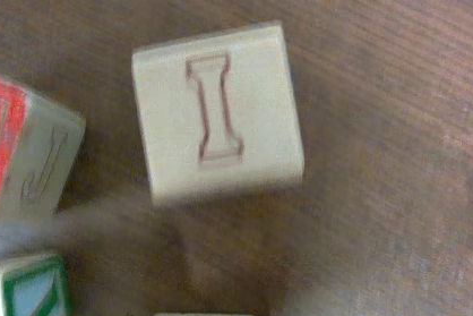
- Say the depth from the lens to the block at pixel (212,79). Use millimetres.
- 71 mm
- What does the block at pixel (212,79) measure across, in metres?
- 0.030 m
